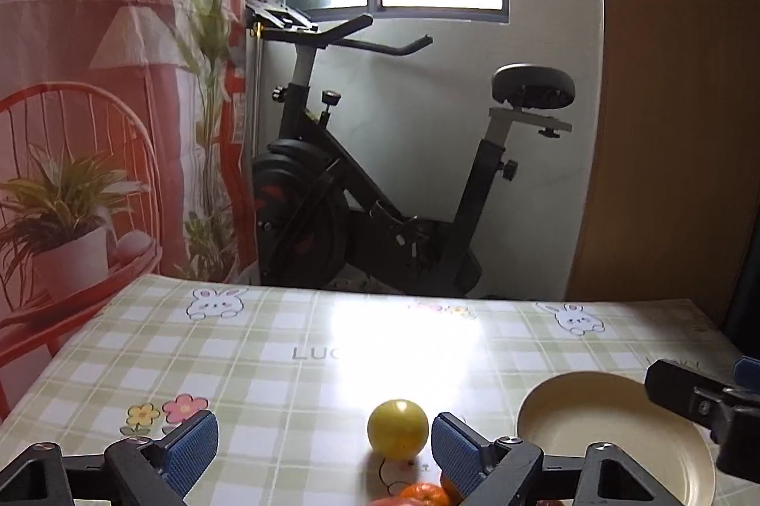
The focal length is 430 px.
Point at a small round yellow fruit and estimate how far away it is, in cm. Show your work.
Position in the image: (396, 428)
Edge pixels: (398, 399), (398, 459)
Span in the image = 459 − 399 = 60 px
Real span ≈ 4.3 cm
Depth = focal length × real span / span in the image = 430 × 4.3 / 60 = 30.8 cm
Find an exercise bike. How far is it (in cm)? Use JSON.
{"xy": [304, 179], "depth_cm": 121.2}
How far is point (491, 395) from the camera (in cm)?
36.8
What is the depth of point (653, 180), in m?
0.491
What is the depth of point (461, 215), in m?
1.021
